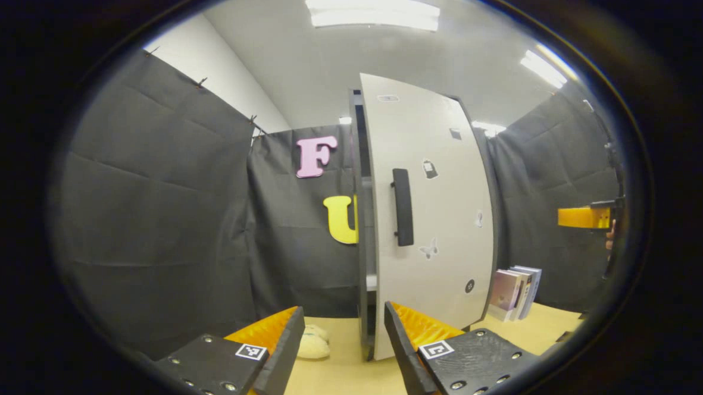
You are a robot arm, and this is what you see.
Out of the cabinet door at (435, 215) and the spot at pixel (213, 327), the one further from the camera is the spot at pixel (213, 327).
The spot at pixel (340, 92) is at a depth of 101in.
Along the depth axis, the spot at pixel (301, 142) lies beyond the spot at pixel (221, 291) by 26in.
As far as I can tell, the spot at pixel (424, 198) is 14in from the camera.
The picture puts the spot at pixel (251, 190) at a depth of 48in.
